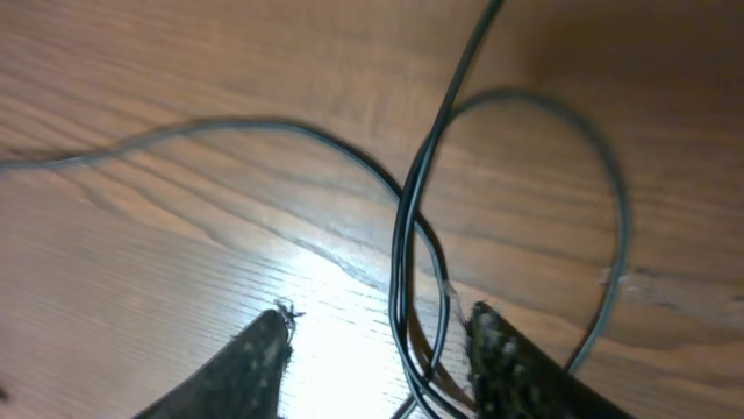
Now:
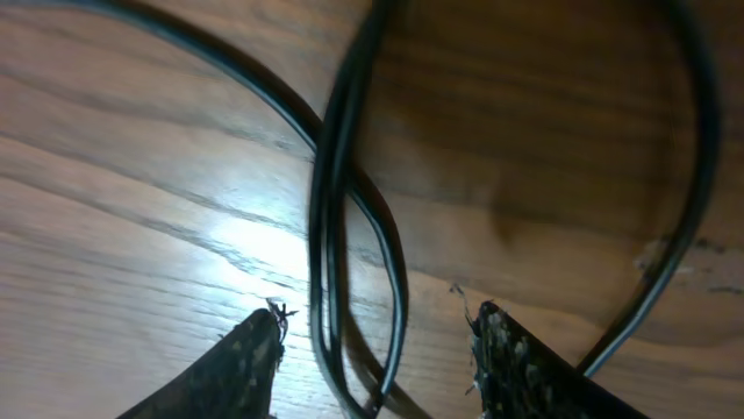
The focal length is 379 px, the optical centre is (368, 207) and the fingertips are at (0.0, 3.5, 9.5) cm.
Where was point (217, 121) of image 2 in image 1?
[347, 187]
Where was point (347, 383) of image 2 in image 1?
[410, 361]
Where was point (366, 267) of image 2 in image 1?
[425, 276]
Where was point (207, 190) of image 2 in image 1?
[336, 225]
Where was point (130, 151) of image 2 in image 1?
[298, 201]
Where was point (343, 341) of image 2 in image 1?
[408, 329]
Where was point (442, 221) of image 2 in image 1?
[472, 248]
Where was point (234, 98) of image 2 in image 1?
[357, 176]
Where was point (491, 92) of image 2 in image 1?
[497, 174]
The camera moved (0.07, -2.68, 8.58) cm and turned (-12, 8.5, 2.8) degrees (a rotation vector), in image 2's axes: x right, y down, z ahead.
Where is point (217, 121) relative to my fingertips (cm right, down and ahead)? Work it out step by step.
Same point in image 1: (347, 187)
Lens distortion: small
Corrected for the turn = (347, 187) rotated by (12, -8.5, -2.8) degrees = (285, 106)
Disparity in x = 285 - 217 = 68 px
Pixels from centre = 285 - 368 = -83 px
Depth = (focal length * move right - pixels from centre * move ahead) / disparity = (379 * 0.07 - (-83) * 8.58) / 68 = (26.53 - (-712.14)) / 68 = 738.67 / 68 = 10.9 cm
Right of the camera = (x - centre x) * depth / focal length = (217 - 368) * 10.9 / 379 = -4.3 cm
Down from the camera = (y - centre y) * depth / focal length = (121 - 207) * 10.9 / 379 = -2.5 cm
From the fingertips = (right, down, depth) - fingertips = (-4.3, -2.5, 10.9) - (0.0, 3.5, 9.5) = (-4.3, -6.0, 1.4) cm
If I closed now, would that point be between the fingertips? no
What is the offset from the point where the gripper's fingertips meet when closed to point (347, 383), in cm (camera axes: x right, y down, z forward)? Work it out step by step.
Same point in image 1: (410, 361)
Lens distortion: small
Corrected for the turn = (410, 361) rotated by (12, -8.5, -2.8) degrees = (358, 273)
Disparity in y = 273 - 383 = -110 px
Pixels from centre = 273 - 207 = 66 px
Depth = (focal length * move down - pixels from centre * move ahead) / disparity = (379 * (-2.68) - 66 * 8.58) / (-110) = (-1015.72 - 566.28) / (-110) = -1582 / (-110) = 14.4 cm
Right of the camera = (x - centre x) * depth / focal length = (347 - 368) * 14.4 / 379 = -0.8 cm
Down from the camera = (y - centre y) * depth / focal length = (383 - 207) * 14.4 / 379 = 6.7 cm
From the fingertips = (right, down, depth) - fingertips = (-0.8, 6.7, 14.4) - (0.0, 3.5, 9.5) = (-0.8, 3.2, 4.9) cm
If I closed now, would that point be between the fingertips? no
